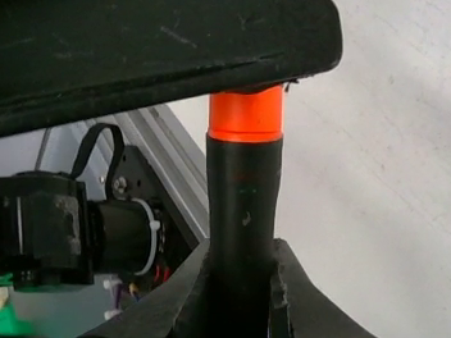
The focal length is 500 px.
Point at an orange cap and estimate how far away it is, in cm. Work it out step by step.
Pixel: (242, 118)
Edge pixels: (210, 114), (282, 114)
Span in the image = 282 - 210 = 72 px
Actual span ≈ 1.5 cm
Distance = focal length * actual span / span in the image = 500 * 1.5 / 72 = 10.4 cm
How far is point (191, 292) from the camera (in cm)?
10.2
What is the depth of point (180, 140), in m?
0.432
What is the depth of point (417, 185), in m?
0.258
